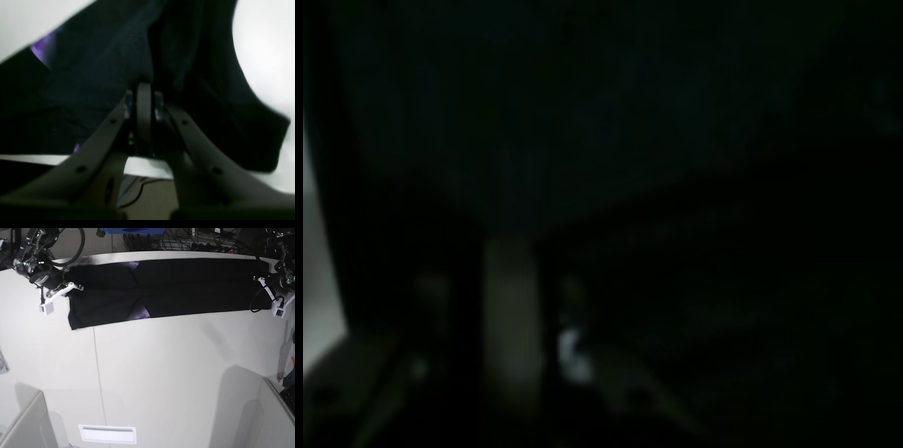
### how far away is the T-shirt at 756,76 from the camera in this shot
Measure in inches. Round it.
7 inches

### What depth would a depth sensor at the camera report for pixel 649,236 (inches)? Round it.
7 inches

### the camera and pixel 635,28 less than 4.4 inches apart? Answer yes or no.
no

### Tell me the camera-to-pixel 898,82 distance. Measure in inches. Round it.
7 inches

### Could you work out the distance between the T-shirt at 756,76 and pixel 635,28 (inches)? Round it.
1 inch

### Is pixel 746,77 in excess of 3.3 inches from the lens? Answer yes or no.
yes

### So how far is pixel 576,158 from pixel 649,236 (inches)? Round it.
1 inch

